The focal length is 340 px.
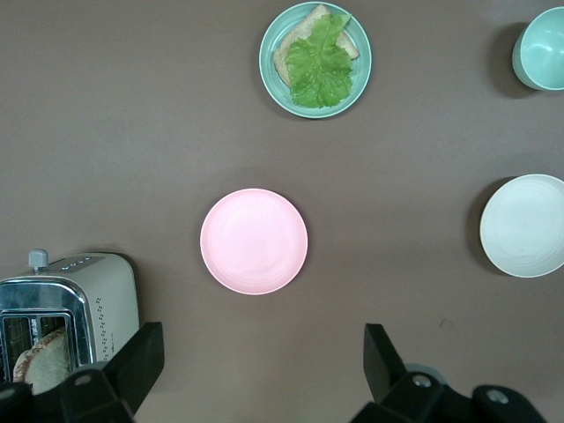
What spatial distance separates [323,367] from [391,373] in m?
0.631

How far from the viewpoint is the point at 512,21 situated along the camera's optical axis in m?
0.625

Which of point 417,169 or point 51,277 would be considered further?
point 417,169

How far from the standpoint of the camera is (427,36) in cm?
62.4

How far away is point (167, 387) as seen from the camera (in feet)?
2.256

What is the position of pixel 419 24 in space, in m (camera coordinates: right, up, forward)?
(0.248, 0.351, 0.622)

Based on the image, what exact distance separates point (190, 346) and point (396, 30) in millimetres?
721

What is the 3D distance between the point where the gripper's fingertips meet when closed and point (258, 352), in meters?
0.563

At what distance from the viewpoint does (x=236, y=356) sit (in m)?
0.683

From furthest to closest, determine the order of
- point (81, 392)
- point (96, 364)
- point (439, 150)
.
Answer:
point (439, 150)
point (96, 364)
point (81, 392)

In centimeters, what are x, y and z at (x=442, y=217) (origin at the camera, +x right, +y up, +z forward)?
(30.7, -0.4, 66.1)

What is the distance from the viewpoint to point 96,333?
509 mm

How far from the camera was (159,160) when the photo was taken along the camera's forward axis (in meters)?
0.638

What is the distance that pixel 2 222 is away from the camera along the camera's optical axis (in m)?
0.644

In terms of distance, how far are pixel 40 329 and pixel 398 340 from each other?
0.626 metres

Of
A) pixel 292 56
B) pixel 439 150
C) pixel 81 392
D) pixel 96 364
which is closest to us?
pixel 81 392

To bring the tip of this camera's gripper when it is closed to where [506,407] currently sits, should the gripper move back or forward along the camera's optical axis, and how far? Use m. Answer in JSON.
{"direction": "back", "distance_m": 0.073}

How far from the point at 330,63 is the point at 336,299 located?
0.438 m

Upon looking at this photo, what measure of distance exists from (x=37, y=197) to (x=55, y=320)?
0.262 meters

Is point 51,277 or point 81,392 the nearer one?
point 81,392

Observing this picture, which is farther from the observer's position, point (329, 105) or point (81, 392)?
point (329, 105)

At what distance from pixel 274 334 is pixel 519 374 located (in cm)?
51.5

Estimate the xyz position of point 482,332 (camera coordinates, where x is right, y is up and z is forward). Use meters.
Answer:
(0.402, -0.239, 0.689)

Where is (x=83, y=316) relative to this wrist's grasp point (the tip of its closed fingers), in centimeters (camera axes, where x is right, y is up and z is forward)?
(-28.0, -8.4, 32.4)

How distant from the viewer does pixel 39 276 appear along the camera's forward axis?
490 millimetres

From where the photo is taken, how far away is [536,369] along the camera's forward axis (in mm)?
700

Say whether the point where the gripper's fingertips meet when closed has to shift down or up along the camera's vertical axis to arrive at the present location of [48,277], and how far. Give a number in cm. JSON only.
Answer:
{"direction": "down", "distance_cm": 2.7}
